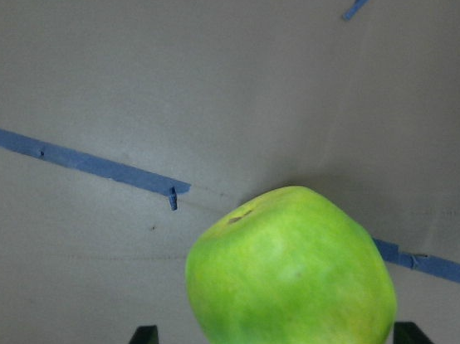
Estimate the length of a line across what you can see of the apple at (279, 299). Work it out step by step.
Real size ~ 7.0 cm
Opposite edges: (208, 339), (374, 247)
Size in the image = sqrt((374 - 208)**2 + (339 - 247)**2) = 190 px
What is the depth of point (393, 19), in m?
0.171
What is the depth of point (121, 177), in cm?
20.1
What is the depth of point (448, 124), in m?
0.178
